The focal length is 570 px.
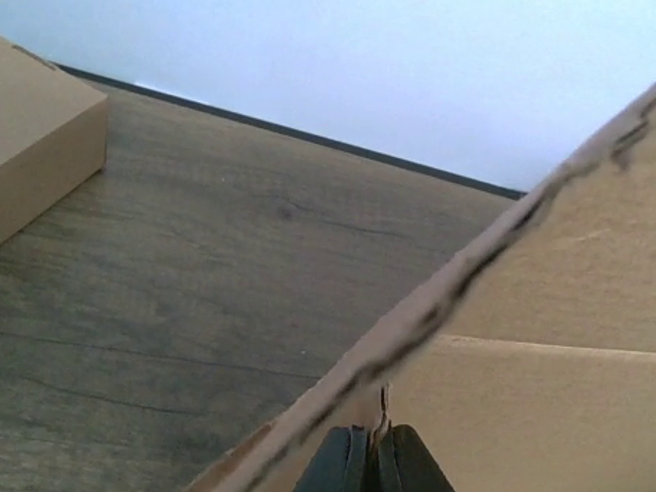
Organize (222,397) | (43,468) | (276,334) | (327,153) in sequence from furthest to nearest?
(327,153), (276,334), (222,397), (43,468)

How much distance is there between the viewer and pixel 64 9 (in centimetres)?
44.8

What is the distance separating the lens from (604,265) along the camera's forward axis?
10.1 centimetres

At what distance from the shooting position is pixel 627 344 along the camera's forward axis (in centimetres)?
12.5

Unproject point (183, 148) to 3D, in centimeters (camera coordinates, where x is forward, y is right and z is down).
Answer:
(44.8, -11.2, -7.5)

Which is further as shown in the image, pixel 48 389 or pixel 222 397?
pixel 222 397

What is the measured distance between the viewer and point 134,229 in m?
0.385

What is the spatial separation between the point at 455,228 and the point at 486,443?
0.356m

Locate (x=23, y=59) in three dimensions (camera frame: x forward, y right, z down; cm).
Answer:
(36.0, -18.7, -11.5)

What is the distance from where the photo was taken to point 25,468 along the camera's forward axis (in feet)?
0.908

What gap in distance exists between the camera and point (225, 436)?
0.316m

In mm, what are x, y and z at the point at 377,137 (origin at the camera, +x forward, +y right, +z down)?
(543, 48, -104)

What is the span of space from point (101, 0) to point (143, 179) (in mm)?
147

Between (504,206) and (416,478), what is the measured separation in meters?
0.505

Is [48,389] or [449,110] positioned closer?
[48,389]

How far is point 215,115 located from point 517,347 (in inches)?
16.18

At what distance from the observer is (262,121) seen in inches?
20.67

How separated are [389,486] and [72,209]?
35.9 cm

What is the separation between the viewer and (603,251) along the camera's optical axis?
9.8cm

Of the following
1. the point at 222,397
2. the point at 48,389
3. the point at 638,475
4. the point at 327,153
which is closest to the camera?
the point at 638,475

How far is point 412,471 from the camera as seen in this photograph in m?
0.072

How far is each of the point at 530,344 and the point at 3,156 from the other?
295 millimetres

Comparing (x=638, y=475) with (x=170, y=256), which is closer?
(x=638, y=475)
